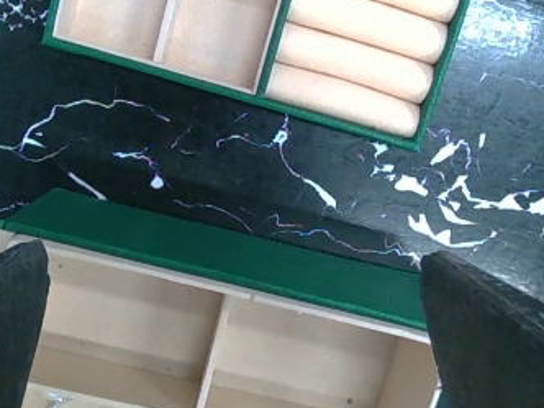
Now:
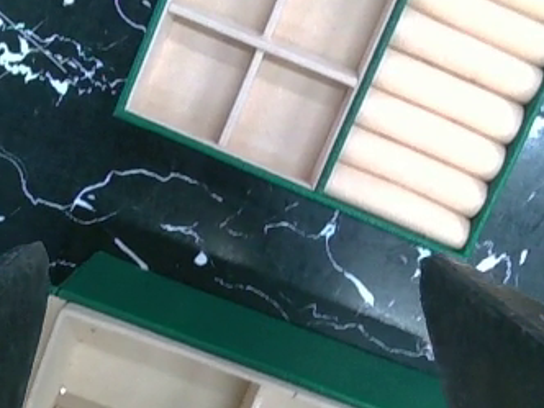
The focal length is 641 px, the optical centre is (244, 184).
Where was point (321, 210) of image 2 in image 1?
[270, 117]
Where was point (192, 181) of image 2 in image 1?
[137, 104]
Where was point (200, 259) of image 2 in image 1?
[156, 183]
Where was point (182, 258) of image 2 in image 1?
[138, 183]
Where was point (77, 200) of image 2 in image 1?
[26, 139]
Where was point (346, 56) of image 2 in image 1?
out of view
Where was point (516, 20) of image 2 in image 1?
out of view
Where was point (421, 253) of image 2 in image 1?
[377, 149]
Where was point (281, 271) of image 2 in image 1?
[238, 184]
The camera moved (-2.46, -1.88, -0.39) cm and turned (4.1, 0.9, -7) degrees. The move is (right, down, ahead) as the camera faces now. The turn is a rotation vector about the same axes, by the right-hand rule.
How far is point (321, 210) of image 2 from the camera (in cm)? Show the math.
Match in image 1: (270, 117)
Lens distortion: small
Corrected for the turn = (270, 117) rotated by (-4.1, -0.9, 7) degrees = (265, 166)
Shift in x = 265 - 321 = -56 px
Pixels from centre = 265 - 244 = 21 px
Depth = (focal length * move right - pixels from centre * move ahead) / shift = (641 * (-2.46) - 21 * (-0.39)) / (-56) = (-1576.86 - (-8.19)) / (-56) = -1568.67 / (-56) = 28.0 cm
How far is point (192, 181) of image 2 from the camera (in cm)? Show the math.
Match in image 1: (137, 104)
Lens distortion: small
Corrected for the turn = (137, 104) rotated by (-4.1, -0.9, 7) degrees = (135, 137)
Shift in x = 135 - 192 = -57 px
Pixels from centre = 135 - 244 = -109 px
Depth = (focal length * move right - pixels from centre * move ahead) / shift = (641 * (-2.46) - (-109) * (-0.39)) / (-57) = (-1576.86 - 42.51) / (-57) = -1619.37 / (-57) = 28.4 cm
